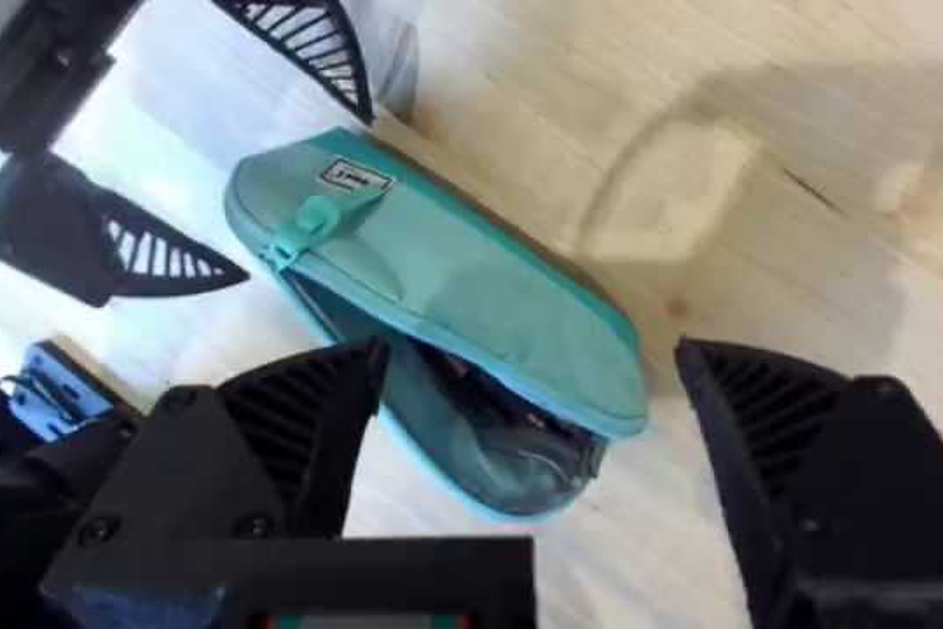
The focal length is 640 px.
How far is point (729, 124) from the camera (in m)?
0.305
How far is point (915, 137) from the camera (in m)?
0.285
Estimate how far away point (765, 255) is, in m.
0.315
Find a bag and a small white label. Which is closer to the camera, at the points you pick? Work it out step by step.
Bag: at (407, 297), depth ≈ 27.9 cm
Small white label: at (346, 175), depth ≈ 32.0 cm
Comparison: 27.9 < 32.0
Closer to the camera: bag
